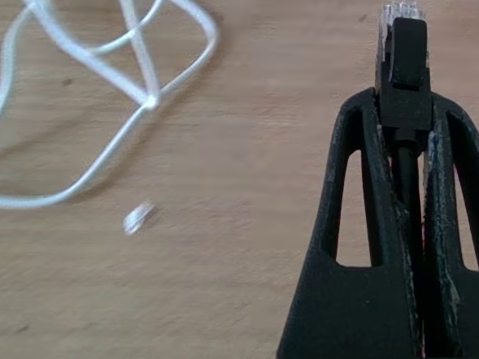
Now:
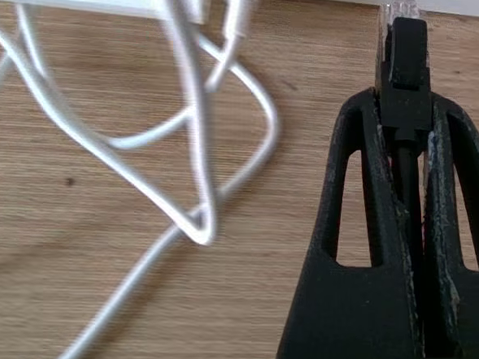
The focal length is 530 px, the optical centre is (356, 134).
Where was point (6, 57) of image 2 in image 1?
[29, 6]
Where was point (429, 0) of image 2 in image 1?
out of view
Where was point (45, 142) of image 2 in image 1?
[52, 59]
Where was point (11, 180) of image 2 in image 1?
[31, 83]
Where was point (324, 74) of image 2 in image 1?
[244, 9]
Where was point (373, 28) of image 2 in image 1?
out of view
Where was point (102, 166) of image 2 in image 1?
[90, 72]
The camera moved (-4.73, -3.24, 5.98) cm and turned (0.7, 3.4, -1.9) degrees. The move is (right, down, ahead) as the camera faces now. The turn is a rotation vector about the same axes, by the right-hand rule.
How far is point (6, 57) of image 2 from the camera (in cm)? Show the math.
Match in image 1: (29, 6)
Lens distortion: too large to triangulate
Estimated depth ≈ 13.5 cm
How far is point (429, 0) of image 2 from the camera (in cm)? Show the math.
Match in image 1: out of view, so can't triangulate
Estimated depth ≈ 15.9 cm
